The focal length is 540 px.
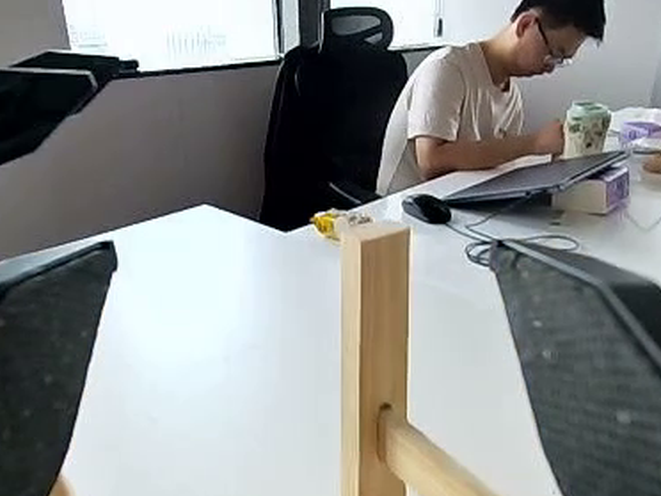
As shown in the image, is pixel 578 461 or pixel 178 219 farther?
pixel 178 219

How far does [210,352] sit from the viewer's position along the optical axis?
57.8cm

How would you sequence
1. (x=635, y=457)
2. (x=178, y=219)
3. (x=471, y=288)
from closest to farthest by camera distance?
(x=635, y=457), (x=471, y=288), (x=178, y=219)

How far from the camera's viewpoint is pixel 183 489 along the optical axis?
1.359 feet

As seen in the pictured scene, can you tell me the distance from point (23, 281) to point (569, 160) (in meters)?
1.145

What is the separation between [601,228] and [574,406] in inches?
35.71

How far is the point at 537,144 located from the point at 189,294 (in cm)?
88.1

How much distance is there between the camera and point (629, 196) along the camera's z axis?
3.369ft

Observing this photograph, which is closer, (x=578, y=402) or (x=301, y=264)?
(x=578, y=402)

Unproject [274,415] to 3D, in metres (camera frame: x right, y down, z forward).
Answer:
(-0.051, 0.150, 0.491)

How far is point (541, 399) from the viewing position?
85 millimetres

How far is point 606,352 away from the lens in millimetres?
69

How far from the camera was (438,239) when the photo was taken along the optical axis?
2.860 feet

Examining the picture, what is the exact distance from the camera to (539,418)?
0.283ft

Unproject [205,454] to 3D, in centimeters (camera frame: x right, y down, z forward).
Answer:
(-10.2, 16.8, 44.7)

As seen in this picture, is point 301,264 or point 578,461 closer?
point 578,461

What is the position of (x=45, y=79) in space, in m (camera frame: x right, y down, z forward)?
(-0.113, -0.067, 0.210)

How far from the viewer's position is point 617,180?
93.8cm

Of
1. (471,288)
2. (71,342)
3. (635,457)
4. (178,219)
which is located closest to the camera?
(635,457)

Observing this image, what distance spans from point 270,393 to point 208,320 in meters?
0.156

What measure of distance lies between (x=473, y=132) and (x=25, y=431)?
4.403ft

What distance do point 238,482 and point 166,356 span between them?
0.194m

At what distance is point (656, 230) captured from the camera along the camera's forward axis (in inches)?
34.16
